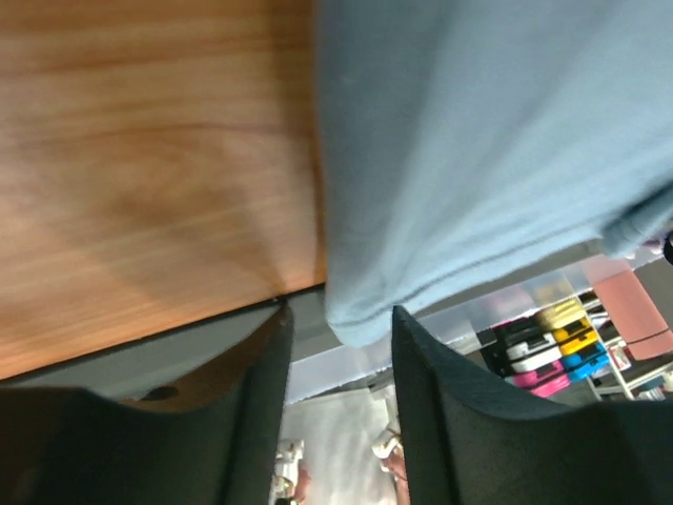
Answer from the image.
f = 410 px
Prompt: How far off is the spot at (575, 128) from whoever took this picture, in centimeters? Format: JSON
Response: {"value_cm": 9.4}

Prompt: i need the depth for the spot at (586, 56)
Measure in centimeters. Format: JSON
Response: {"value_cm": 7.0}

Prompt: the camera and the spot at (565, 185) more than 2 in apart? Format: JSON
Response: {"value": true}

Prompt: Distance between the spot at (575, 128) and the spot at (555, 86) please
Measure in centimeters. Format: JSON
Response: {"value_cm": 2.4}

